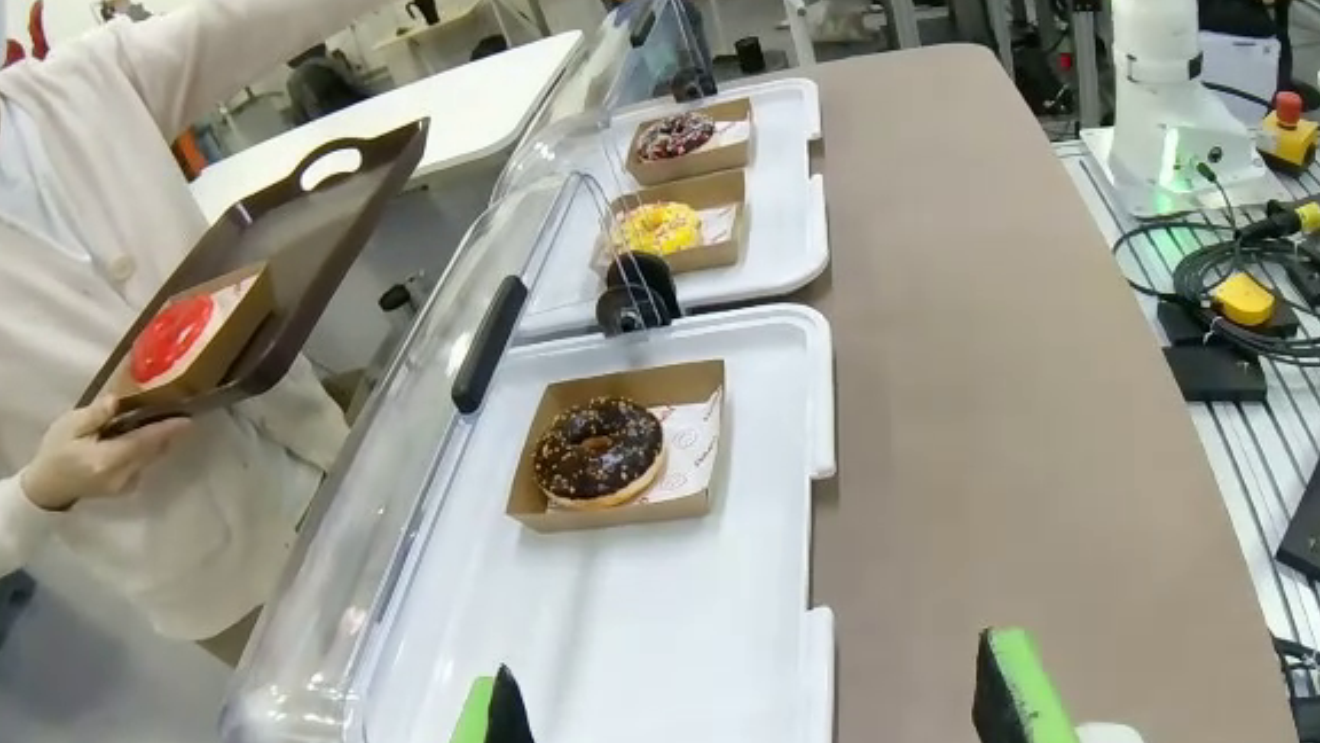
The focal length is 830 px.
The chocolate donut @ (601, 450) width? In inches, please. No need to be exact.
4 in
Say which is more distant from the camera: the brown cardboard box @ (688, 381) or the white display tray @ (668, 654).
the brown cardboard box
